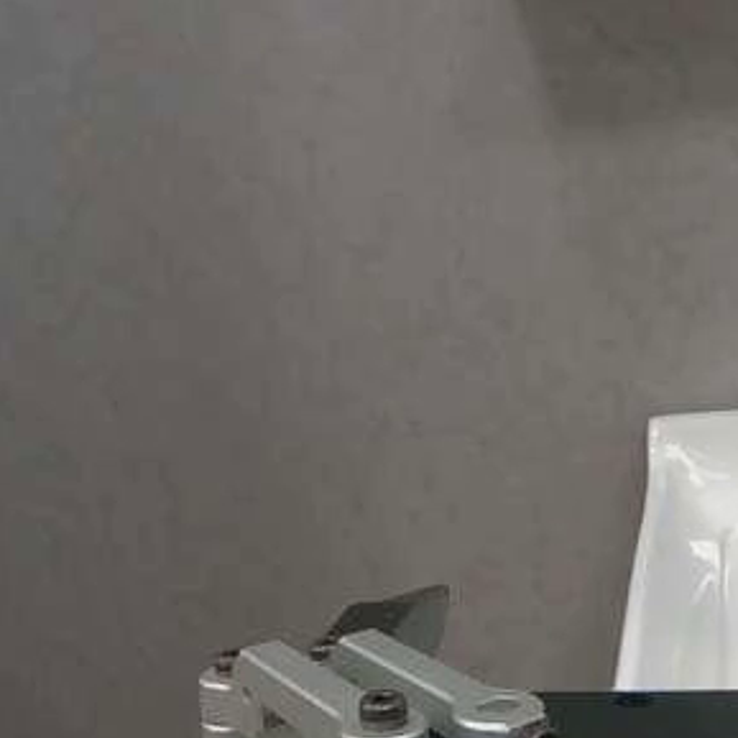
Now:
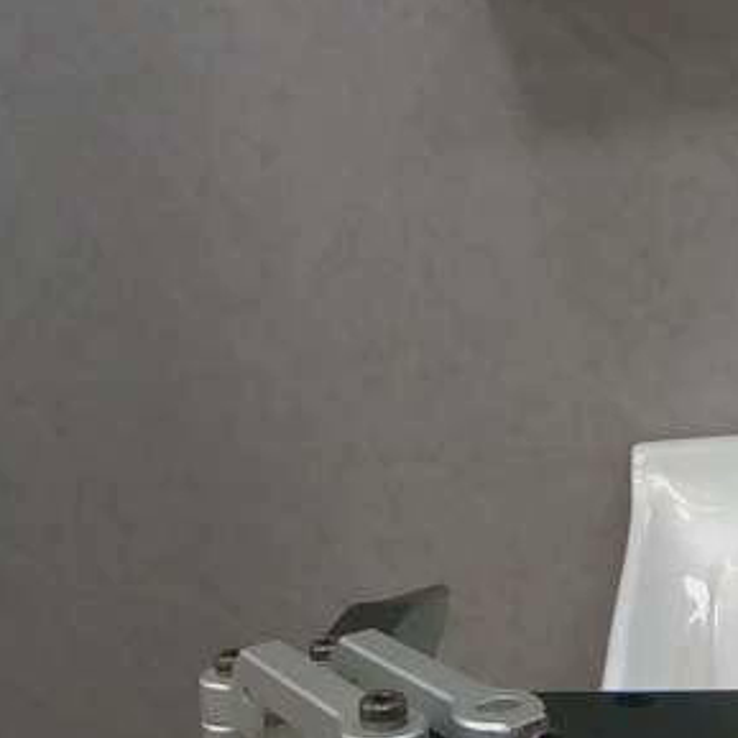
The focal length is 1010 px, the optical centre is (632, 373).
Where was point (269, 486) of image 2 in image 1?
[308, 458]
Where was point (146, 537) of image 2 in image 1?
[193, 506]
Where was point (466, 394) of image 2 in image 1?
[493, 372]
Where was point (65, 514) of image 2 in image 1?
[116, 485]
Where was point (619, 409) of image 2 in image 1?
[637, 385]
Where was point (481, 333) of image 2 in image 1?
[508, 314]
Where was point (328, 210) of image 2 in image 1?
[366, 200]
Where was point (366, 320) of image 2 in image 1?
[401, 302]
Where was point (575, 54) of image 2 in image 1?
[598, 56]
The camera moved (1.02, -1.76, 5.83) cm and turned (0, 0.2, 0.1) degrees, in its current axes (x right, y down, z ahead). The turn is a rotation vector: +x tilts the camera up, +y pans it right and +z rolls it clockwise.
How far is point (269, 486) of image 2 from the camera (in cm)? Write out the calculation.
In image 1: (308, 458)
Lens distortion: small
Without the rotation = (308, 458) rotated by (0, -0.2, -0.1) degrees = (304, 459)
Shift in x = 304 - 269 = 35 px
Pixels from centre = 304 - 632 = -328 px
Depth = (focal length × move right - pixels from centre × move ahead) / shift = (1010 × 1.02 - (-328) × 5.83) / 35 = (1030.2 - (-1912.24)) / 35 = 2942.44 / 35 = 84.1 cm
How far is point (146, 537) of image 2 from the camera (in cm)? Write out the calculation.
In image 1: (193, 506)
Lens distortion: small
Without the rotation = (193, 506) rotated by (0, -0.2, -0.1) degrees = (189, 507)
Shift in x = 189 - 146 = 43 px
Pixels from centre = 189 - 632 = -443 px
Depth = (focal length × move right - pixels from centre × move ahead) / shift = (1010 × 1.02 - (-443) × 5.83) / 43 = (1030.2 - (-2582.69)) / 43 = 3612.89 / 43 = 84.0 cm
